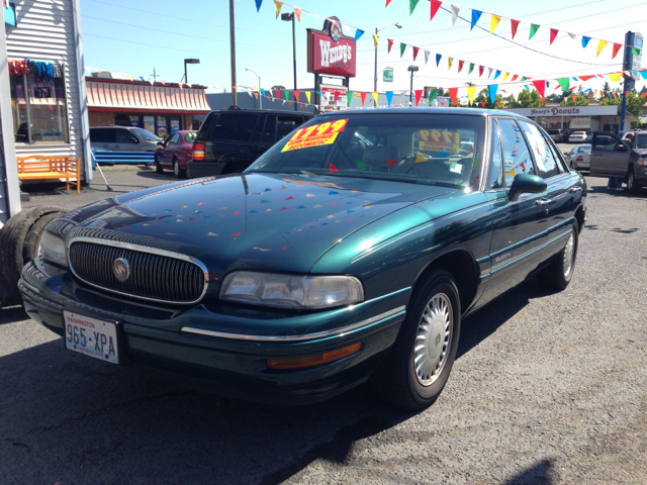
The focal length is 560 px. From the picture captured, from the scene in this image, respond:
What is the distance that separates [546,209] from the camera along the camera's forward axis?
425 centimetres

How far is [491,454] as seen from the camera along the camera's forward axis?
2605 mm

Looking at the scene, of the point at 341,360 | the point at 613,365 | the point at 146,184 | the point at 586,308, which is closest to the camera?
the point at 341,360

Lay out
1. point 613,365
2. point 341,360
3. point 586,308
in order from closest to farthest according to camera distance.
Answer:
point 341,360, point 613,365, point 586,308

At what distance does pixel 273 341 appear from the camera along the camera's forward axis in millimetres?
2143

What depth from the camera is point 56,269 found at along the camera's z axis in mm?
2971

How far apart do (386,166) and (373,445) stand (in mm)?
1790

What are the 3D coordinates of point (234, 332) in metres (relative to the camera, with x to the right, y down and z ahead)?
(-0.35, 0.35, 2.17)

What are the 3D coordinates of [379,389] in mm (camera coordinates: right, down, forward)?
(279, 731, 2770)

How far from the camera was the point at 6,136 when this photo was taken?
547 cm

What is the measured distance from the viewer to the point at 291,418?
9.52 feet

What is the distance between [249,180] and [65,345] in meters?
1.51

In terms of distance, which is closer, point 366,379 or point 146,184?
point 366,379

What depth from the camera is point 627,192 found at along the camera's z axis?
15211 millimetres

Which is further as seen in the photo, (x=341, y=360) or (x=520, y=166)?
(x=520, y=166)

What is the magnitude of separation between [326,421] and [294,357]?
34.4 inches

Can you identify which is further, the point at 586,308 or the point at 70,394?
the point at 586,308

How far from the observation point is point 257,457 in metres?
2.54

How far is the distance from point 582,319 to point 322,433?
2.81 metres

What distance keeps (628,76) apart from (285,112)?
1095cm

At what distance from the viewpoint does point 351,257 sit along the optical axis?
233cm

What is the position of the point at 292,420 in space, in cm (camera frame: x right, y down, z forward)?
(-16, 92, 288)

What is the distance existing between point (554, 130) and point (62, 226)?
198 feet
